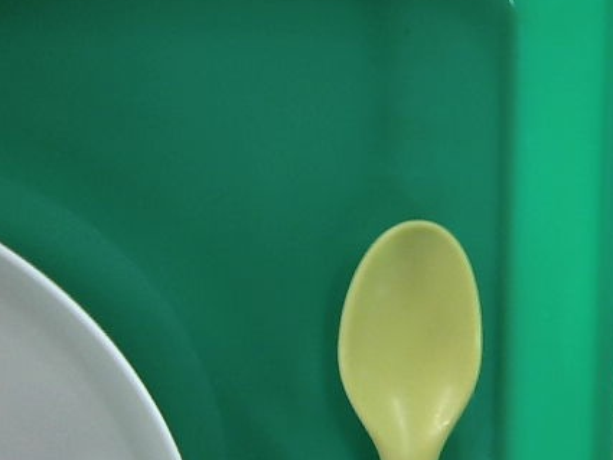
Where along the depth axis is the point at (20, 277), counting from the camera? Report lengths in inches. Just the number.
5.5

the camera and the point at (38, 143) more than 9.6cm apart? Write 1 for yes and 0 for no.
1

